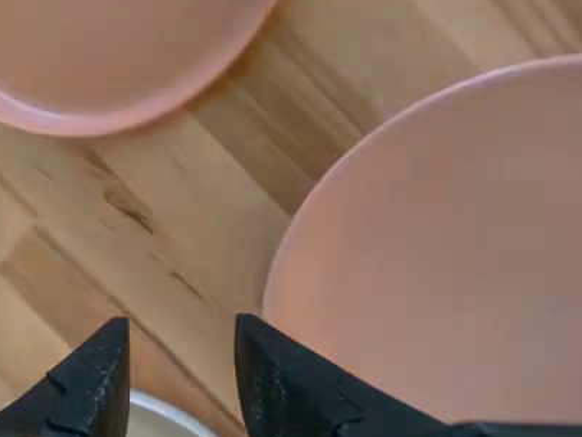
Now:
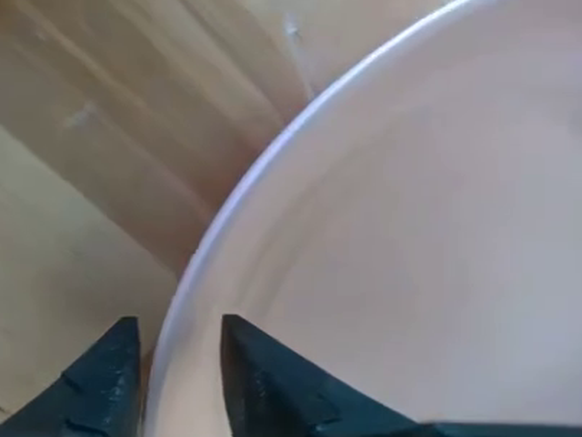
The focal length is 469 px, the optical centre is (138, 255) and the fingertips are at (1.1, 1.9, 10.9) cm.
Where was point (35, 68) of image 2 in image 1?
[239, 118]
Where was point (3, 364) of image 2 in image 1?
[201, 265]
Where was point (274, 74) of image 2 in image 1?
[368, 122]
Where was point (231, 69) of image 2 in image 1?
[342, 120]
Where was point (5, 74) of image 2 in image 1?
[225, 121]
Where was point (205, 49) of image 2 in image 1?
[328, 109]
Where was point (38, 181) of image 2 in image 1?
[233, 171]
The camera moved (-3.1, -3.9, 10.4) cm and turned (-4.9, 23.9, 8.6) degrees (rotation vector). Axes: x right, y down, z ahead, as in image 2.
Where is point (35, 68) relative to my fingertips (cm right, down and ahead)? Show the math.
Same point in image 1: (239, 118)
Lens distortion: small, but the shift is too small to rely on once the turn is undone
Estimated depth ≈ 9.8 cm
Right of the camera = (x - centre x) × depth / focal length = (35 - 138) × 9.8 / 469 = -2.2 cm
Down from the camera = (y - centre y) × depth / focal length = (68 - 255) × 9.8 / 469 = -3.9 cm
Offset = (right, down, depth) - fingertips = (-2.2, -3.9, 9.8) - (1.1, 1.9, 10.9) = (-3.3, -5.8, -1.1) cm
Between the fingers? no
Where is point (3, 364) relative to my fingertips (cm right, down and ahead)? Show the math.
Same point in image 1: (201, 265)
Lens distortion: small
Without the rotation = (201, 265) rotated by (4.9, -23.9, -8.6) degrees = (0, 229)
Parallax in y = 229 - 364 = -135 px
Pixels from centre = 229 - 255 = -26 px
Depth = (focal length × move down - pixels from centre × move ahead) / parallax = (469 × (-3.9) - (-26) × 10.4) / (-135) = (-1829.1 - (-270.4)) / (-135) = -1558.7 / (-135) = 11.5 cm
Right of the camera = (x - centre x) × depth / focal length = (3 - 138) × 11.5 / 469 = -3.3 cm
Down from the camera = (y - centre y) × depth / focal length = (364 - 255) × 11.5 / 469 = 2.7 cm
Offset = (right, down, depth) - fingertips = (-3.3, 2.7, 11.5) - (1.1, 1.9, 10.9) = (-4.4, 0.8, 0.6) cm
Between the fingers? maybe
